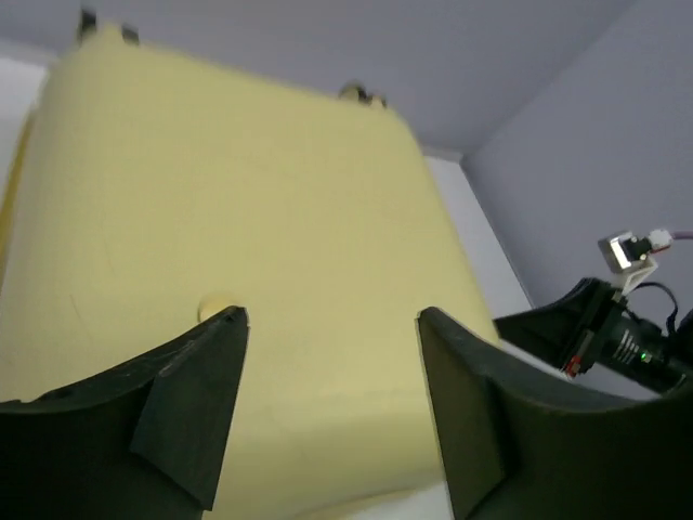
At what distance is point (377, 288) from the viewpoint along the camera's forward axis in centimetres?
29.9

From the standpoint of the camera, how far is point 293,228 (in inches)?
11.67

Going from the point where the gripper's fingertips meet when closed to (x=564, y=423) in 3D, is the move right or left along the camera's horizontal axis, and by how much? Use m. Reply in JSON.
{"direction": "right", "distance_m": 0.032}

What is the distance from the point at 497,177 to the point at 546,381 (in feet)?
3.239

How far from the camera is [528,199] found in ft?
3.027

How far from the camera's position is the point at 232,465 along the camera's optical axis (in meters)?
0.215

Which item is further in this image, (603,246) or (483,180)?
(483,180)

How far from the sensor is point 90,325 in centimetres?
20.9

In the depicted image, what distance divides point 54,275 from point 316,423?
0.157 meters

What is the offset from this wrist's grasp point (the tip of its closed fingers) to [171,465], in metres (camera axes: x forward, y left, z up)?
(-0.062, 0.030, -0.025)

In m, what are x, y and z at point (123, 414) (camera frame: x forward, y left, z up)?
(0.070, 0.036, -0.025)

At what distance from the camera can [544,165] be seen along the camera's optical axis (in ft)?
2.937

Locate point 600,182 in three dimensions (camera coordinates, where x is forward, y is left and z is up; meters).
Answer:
(0.805, -0.488, 0.155)

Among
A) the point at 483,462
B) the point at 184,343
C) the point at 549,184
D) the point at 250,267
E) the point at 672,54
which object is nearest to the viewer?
the point at 483,462

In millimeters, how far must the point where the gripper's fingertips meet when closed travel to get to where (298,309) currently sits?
120

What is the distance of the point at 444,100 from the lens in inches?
33.82

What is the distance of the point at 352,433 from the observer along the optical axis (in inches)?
9.63

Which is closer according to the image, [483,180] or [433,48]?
[433,48]

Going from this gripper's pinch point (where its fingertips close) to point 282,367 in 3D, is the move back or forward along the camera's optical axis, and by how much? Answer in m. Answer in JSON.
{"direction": "forward", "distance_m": 0.093}

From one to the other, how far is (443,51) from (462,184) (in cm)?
27.6

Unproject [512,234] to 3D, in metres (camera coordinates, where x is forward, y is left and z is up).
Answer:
(0.951, -0.375, 0.065)

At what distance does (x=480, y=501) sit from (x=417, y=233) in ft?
0.903

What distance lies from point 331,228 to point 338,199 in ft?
0.095

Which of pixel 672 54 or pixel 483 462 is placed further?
pixel 672 54

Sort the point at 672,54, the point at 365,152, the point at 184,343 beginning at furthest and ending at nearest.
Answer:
the point at 672,54 → the point at 365,152 → the point at 184,343

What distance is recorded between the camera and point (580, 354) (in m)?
0.405

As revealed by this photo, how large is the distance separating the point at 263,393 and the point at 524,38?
31.89 inches
